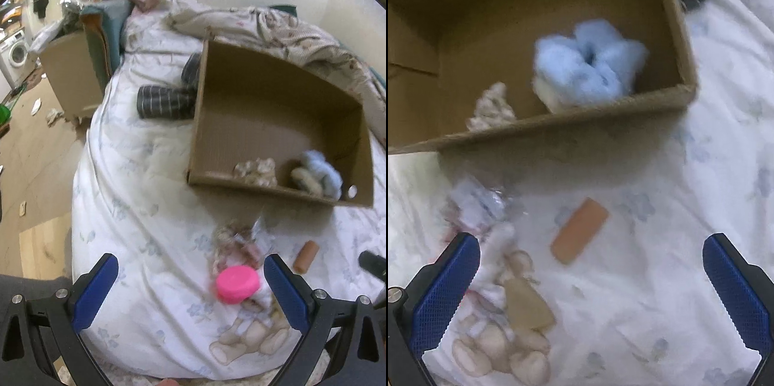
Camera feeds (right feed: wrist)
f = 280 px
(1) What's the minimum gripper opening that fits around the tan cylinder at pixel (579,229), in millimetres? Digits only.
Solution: 26
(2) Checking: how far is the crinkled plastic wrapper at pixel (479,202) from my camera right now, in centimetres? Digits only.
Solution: 22.8
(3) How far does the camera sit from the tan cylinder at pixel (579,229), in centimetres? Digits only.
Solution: 21.5
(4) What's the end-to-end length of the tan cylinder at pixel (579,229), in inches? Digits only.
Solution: 2.2
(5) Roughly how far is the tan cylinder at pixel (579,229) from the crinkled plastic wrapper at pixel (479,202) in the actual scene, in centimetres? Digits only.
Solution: 9.1
